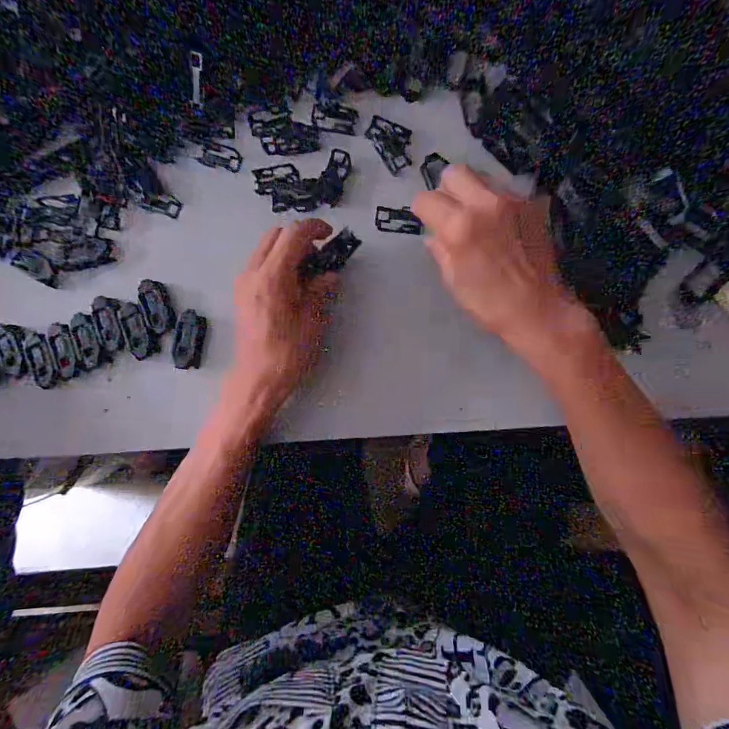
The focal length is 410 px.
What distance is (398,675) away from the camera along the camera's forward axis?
0.872ft

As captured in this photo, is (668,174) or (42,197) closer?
(668,174)

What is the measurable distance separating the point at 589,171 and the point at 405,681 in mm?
400

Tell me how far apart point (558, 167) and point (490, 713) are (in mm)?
387

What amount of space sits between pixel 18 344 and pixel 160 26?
30.1cm

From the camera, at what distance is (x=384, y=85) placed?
374 millimetres

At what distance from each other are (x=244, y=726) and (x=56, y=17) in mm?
537

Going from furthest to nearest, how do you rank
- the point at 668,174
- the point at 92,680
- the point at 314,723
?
the point at 668,174
the point at 92,680
the point at 314,723

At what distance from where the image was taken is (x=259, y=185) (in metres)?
0.373

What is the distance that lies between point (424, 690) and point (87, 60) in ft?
1.789

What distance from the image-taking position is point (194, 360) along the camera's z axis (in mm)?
359

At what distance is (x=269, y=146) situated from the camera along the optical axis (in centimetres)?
36.5

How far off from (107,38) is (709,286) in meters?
0.540

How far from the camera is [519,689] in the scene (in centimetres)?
28.4

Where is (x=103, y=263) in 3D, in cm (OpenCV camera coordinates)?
(-24.2, -9.4, 38.1)

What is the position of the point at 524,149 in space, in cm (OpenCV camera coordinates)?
(13.4, -18.1, 34.5)

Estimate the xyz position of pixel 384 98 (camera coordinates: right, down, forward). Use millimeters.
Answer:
(18, -242, 374)

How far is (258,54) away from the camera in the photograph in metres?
0.359

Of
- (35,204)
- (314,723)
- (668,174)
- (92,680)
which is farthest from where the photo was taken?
(35,204)

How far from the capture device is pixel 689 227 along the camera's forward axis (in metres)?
0.331

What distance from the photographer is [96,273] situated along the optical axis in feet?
1.241

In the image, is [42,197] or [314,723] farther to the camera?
[42,197]

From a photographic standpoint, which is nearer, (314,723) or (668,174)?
(314,723)
